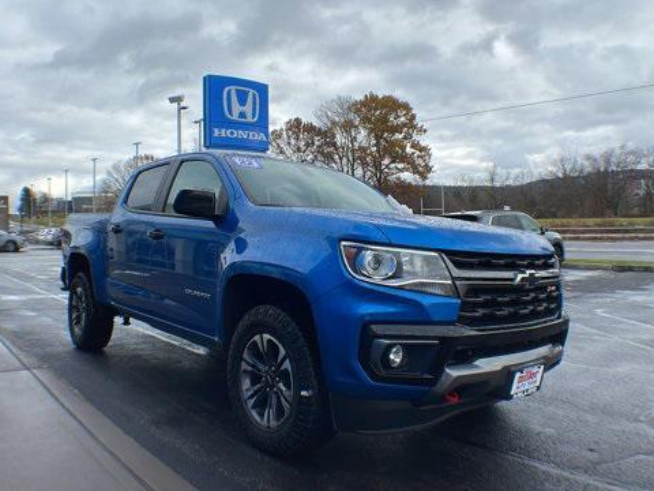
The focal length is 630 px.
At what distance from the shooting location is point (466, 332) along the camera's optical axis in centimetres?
319

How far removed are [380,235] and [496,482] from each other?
1.48 meters

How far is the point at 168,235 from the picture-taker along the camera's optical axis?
15.9 ft

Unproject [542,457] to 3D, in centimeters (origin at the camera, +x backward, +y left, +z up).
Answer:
(-374, -128, -126)

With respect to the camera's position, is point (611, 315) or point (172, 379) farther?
point (611, 315)

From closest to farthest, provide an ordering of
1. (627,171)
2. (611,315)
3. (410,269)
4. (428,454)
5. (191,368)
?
(410,269), (428,454), (191,368), (611,315), (627,171)

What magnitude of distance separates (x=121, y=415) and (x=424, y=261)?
8.35 feet

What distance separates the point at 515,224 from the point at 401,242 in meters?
13.8

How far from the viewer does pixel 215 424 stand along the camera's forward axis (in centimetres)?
427

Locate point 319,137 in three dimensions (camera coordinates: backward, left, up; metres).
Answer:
(-52.28, 0.63, 9.03)

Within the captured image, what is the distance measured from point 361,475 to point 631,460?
5.27ft

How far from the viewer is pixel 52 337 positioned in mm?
7386

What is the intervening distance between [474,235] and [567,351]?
12.6 ft

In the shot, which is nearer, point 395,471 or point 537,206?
point 395,471

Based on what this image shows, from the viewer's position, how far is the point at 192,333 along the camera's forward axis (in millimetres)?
4648

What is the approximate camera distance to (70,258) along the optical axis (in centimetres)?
686

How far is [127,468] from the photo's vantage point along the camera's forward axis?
345 centimetres

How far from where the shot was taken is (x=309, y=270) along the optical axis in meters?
3.36

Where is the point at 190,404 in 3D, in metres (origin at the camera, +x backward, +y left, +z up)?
(-4.75, 1.04, -1.20)

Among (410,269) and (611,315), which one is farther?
(611,315)

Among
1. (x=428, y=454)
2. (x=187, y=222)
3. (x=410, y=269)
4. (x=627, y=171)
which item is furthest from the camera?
(x=627, y=171)

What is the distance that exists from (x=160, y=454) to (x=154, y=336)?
159 inches

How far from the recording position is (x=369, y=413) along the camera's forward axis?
3.18 m
